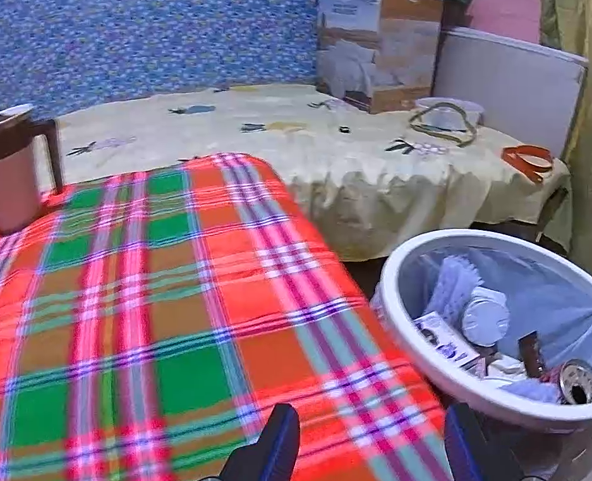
**Question:** Checking: how far is the surface at [554, 217] from my camera right now?
**Answer:** 38.4 inches

**Question:** How far away from the viewer does the yellow sheet located at [315, 134] sit?
**Answer:** 37.4 inches

**Question:** How far is the cardboard box located at [379, 45] from me, looking through this camera?
**Answer:** 46.4 inches

**Question:** The surface at [383, 342] nearer to the lens than the surface at [496, 326]?
**Answer:** Yep

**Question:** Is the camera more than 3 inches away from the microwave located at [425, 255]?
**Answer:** Not visible

